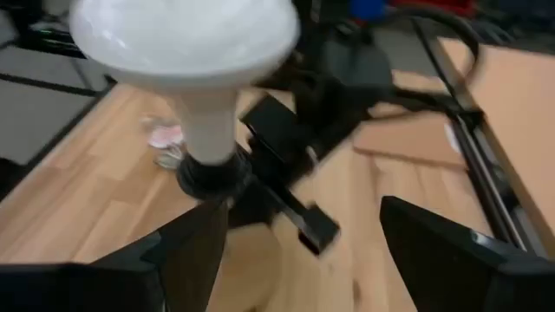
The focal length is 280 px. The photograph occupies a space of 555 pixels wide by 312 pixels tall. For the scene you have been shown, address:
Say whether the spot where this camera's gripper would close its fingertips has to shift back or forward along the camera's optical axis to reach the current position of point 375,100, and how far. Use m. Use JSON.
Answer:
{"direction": "forward", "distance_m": 0.112}

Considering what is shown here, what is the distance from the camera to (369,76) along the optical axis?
0.22m

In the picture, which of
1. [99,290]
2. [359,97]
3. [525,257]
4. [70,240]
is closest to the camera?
[99,290]

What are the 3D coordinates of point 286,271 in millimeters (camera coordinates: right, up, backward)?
(8, -149, -360)

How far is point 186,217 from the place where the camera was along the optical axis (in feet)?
0.27

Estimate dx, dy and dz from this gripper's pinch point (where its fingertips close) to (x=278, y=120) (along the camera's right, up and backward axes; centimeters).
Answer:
(-1.2, 5.0, -13.6)

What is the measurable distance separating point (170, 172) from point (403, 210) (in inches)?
16.70

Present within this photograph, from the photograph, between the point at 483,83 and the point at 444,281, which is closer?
the point at 444,281

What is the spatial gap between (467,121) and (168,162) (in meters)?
0.62

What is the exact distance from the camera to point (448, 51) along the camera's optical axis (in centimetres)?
84.0

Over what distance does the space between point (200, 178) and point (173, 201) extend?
250 mm

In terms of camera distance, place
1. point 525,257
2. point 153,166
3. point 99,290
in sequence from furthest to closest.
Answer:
point 153,166 > point 525,257 > point 99,290

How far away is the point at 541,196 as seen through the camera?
0.47m

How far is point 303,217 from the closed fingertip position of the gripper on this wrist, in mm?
147

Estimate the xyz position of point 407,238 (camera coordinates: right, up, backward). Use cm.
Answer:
(4.0, -2.6, -8.7)

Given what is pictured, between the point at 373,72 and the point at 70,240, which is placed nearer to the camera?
the point at 373,72

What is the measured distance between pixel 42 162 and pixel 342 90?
0.49m

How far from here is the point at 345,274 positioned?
0.37m

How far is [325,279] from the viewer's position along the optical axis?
0.36 metres

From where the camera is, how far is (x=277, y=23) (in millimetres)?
141

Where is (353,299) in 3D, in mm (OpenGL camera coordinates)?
(91, -179, -347)

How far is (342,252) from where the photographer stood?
387 millimetres

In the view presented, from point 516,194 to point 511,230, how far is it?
106 mm

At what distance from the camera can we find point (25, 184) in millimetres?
412

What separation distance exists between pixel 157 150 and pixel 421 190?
1.510 feet

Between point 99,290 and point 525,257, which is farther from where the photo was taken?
point 525,257

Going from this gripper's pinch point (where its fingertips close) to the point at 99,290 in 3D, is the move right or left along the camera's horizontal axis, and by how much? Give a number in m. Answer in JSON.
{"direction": "left", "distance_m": 0.037}
